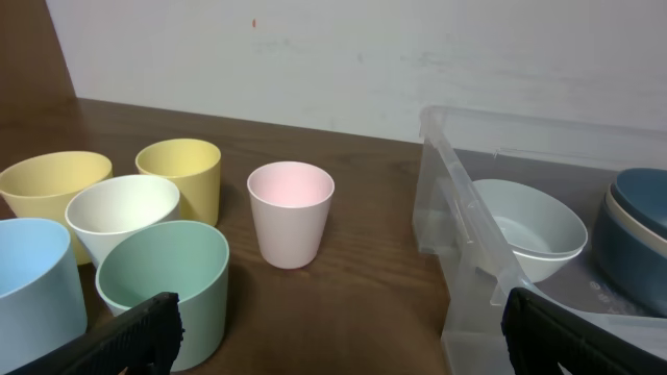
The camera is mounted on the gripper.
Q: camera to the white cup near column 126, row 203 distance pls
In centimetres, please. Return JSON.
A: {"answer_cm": 29.0}
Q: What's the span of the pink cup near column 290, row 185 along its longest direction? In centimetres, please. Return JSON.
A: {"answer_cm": 10.1}
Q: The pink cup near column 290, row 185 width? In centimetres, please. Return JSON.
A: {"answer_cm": 6.8}
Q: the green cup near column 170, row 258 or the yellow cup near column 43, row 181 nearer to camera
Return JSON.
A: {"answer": "green cup"}
